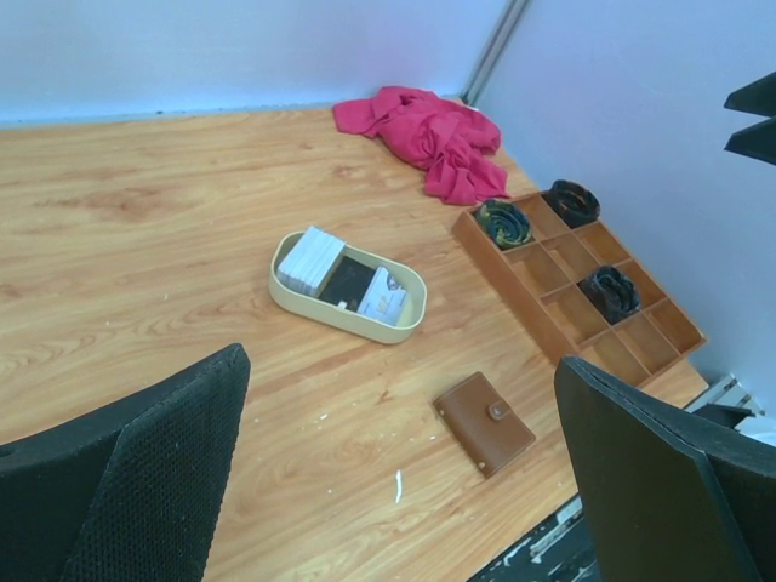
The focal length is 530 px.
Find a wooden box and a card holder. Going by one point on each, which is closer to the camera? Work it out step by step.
Wooden box: at (534, 273), depth ≈ 79.5 cm
Card holder: at (494, 437), depth ≈ 59.6 cm
Comparison: 59.6 < 79.5
Answer: card holder
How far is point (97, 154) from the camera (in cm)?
65.9
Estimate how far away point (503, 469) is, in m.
0.602
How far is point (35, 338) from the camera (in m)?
0.503
